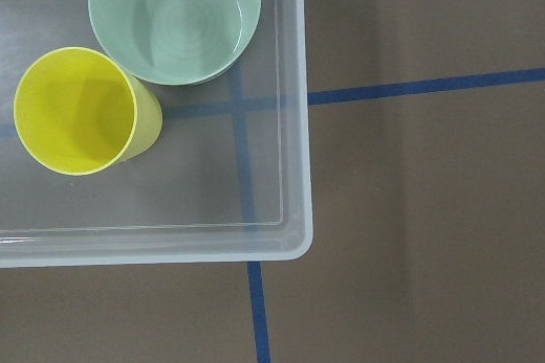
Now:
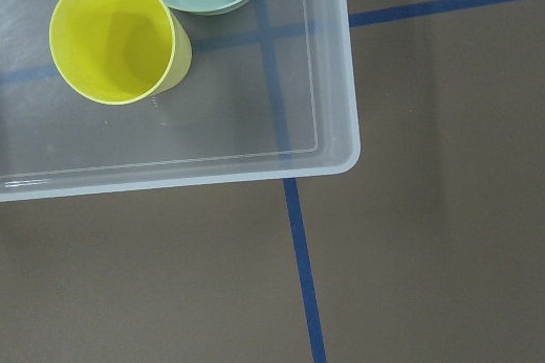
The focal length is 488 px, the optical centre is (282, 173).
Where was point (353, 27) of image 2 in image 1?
[328, 104]
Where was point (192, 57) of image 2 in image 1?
[162, 125]
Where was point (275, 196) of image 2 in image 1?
[236, 268]
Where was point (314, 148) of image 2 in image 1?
[279, 221]
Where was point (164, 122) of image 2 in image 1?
[130, 187]
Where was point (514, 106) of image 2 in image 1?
[482, 190]
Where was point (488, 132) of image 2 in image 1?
[456, 215]
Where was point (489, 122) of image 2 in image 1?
[458, 206]
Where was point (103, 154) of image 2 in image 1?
[66, 215]
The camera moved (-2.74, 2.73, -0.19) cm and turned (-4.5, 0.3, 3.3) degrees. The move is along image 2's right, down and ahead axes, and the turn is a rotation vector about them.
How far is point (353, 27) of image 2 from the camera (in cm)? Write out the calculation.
Same point in image 1: (328, 104)
Lens distortion: small
Without the rotation = (328, 104) rotated by (4.5, -0.3, -3.3) degrees = (321, 62)
Disparity in y = 62 - 27 = 35 px
Pixels from centre = 62 - 173 = -111 px
Depth = (focal length * move down - pixels from centre * move ahead) / disparity = (488 * 2.73 - (-111) * (-0.19)) / 35 = (1332.24 - 21.09) / 35 = 1311.15 / 35 = 37.5 cm
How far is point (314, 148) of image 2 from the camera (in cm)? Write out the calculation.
Same point in image 1: (279, 221)
Lens distortion: small
Without the rotation = (279, 221) rotated by (4.5, -0.3, -3.3) degrees = (278, 183)
Disparity in x = 278 - 314 = -36 px
Pixels from centre = 278 - 282 = -4 px
Depth = (focal length * move right - pixels from centre * move ahead) / disparity = (488 * (-2.74) - (-4) * (-0.19)) / (-36) = (-1337.12 - 0.76) / (-36) = -1337.88 / (-36) = 37.2 cm
